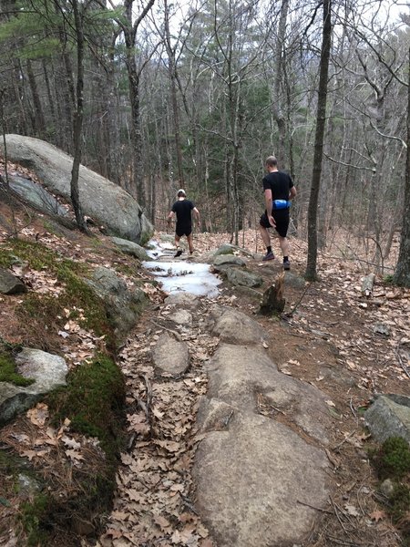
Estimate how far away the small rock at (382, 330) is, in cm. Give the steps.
Edge pixels: (373, 326), (390, 332)
True size ≈ 31.1 cm
Size in the image = √((390 - 373)² + (332 - 326)²) = 18 px
Focal length ≈ 350 px
Depth = focal length × true size / size in the image = 350 × 31.1 / 18 = 604.7 cm
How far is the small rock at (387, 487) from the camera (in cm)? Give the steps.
Edge pixels: (388, 478), (388, 497)
True size ≈ 16.3 cm
Size in the image = 497 - 478 = 19 px
Depth = focal length × true size / size in the image = 350 × 16.3 / 19 = 300.3 cm
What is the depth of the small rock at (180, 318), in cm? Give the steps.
Edge pixels: (169, 317), (192, 317)
True size ≈ 38.1 cm
Size in the image = 192 - 169 = 23 px
Depth = focal length × true size / size in the image = 350 × 38.1 / 23 = 579.8 cm
